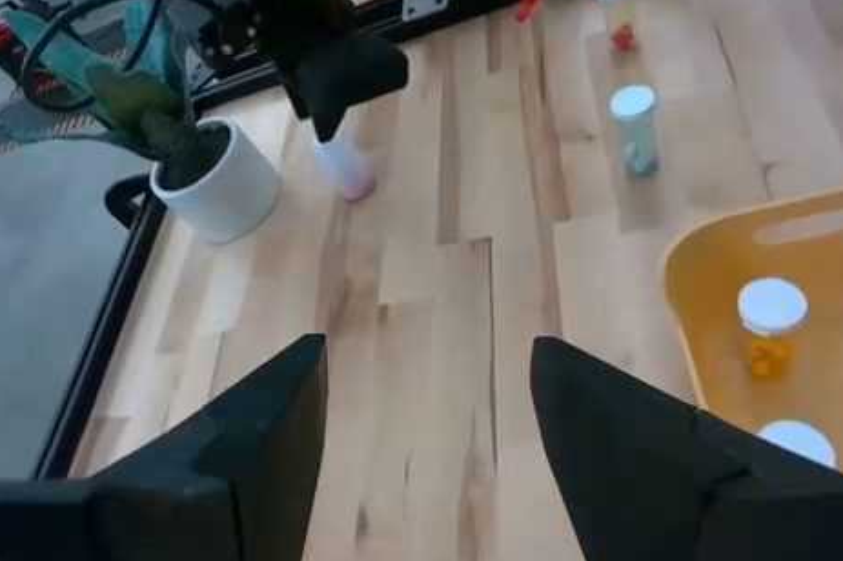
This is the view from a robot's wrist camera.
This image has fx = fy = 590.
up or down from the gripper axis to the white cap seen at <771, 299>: down
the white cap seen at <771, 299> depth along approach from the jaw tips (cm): 14
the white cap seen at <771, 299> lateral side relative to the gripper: right
